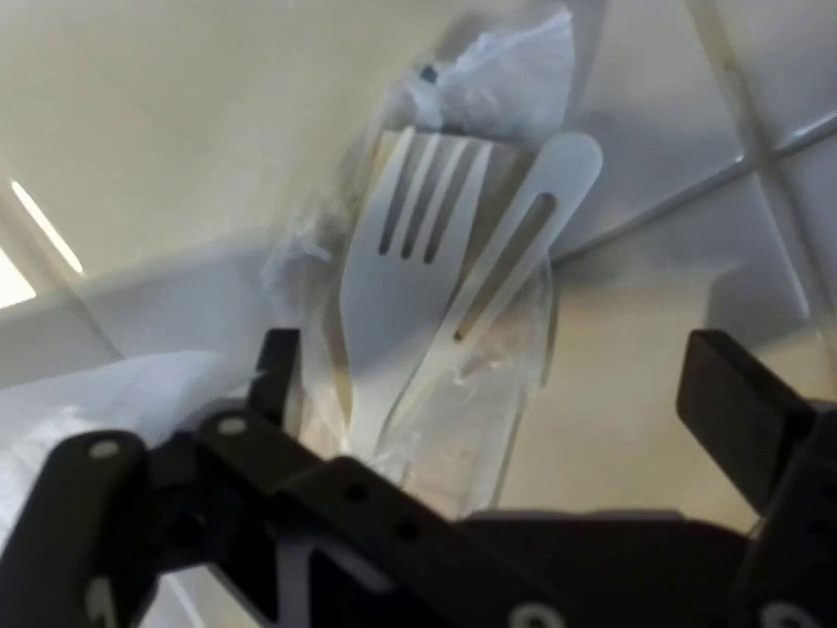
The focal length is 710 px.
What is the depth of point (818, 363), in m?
0.172
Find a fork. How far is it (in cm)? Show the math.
Position in the image: (401, 276)
Edges: (343, 277), (445, 305)
Apparent size = sqrt((445 - 343)^2 + (305 - 277)^2) = 106 px
Real size: about 2.6 cm
Distance from the camera = focal length * real size / apparent size = 710 * 2.6 / 106 = 17.4 cm
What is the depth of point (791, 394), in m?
0.128
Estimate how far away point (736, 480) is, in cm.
13.7
